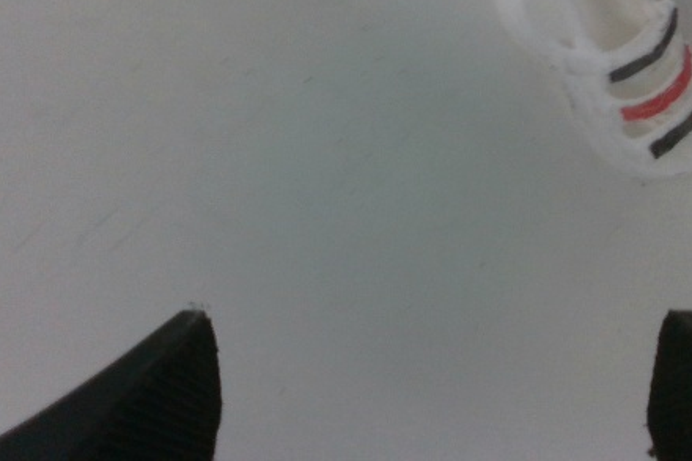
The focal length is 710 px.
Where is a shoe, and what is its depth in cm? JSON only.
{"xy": [618, 52], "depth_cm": 27.5}
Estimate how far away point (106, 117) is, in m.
0.290
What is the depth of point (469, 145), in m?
0.323
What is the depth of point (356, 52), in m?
0.309
